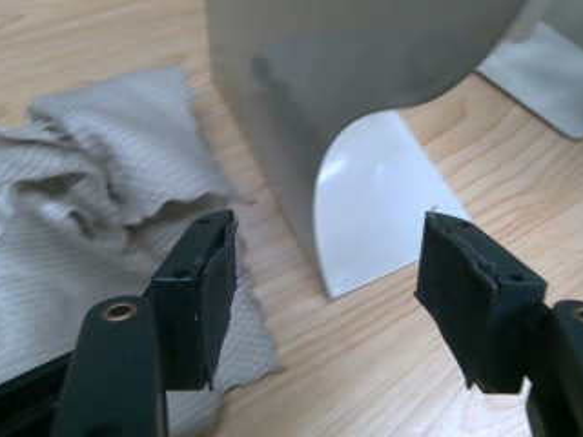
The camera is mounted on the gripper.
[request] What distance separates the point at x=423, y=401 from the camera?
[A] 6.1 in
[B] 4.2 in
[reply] A
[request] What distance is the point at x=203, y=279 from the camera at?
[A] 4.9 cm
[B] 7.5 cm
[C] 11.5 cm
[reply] B
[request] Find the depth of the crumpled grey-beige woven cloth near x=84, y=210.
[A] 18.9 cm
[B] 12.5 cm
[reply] B
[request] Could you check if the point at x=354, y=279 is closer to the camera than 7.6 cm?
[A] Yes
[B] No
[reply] B
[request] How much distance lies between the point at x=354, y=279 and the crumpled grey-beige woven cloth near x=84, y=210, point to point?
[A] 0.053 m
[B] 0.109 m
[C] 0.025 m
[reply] B
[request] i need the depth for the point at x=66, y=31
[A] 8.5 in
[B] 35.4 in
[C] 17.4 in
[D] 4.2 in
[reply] A
